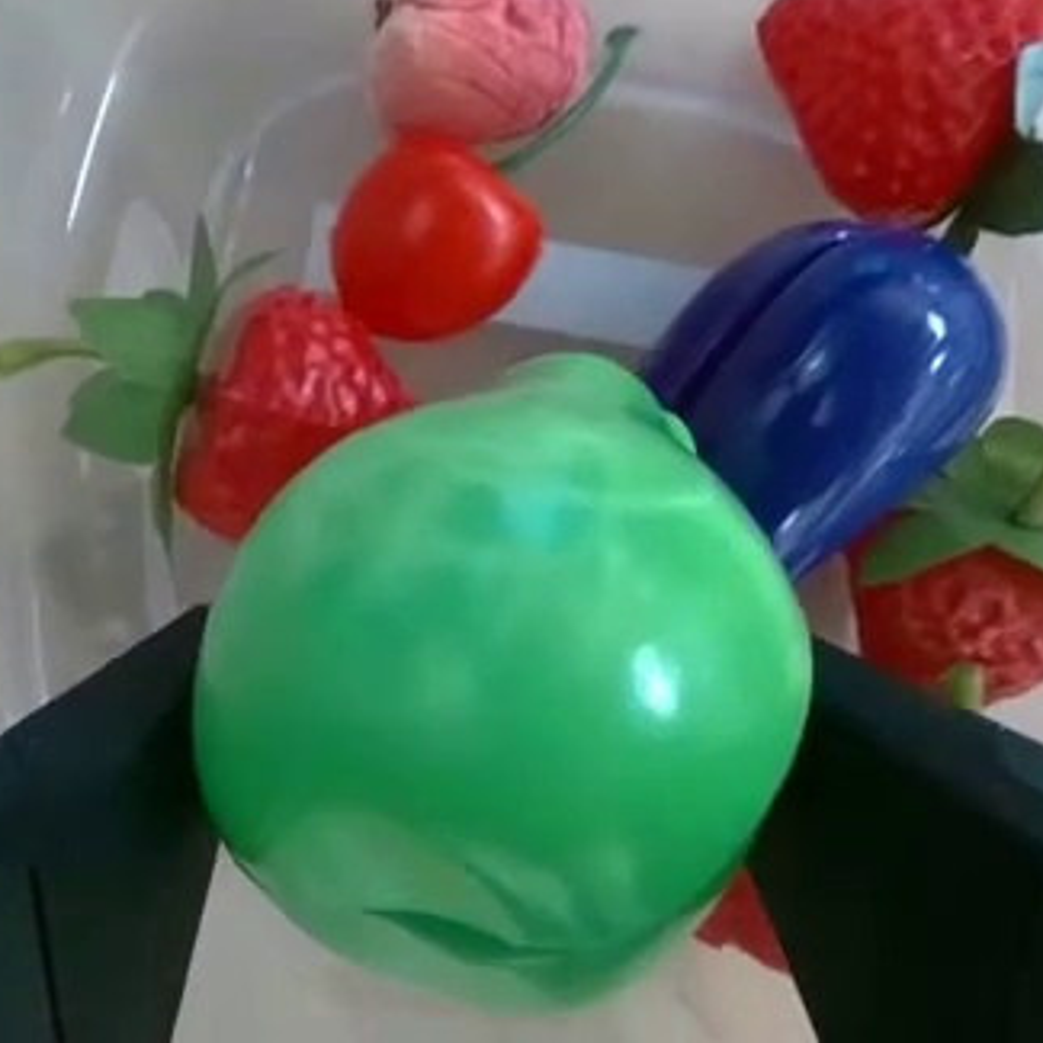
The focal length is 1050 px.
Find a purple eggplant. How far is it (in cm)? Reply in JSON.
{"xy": [839, 370], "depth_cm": 11.2}
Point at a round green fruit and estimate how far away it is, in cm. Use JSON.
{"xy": [495, 659], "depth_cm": 6.7}
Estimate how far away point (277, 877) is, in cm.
7.6
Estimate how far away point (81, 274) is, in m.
0.147
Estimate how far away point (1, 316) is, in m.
0.147
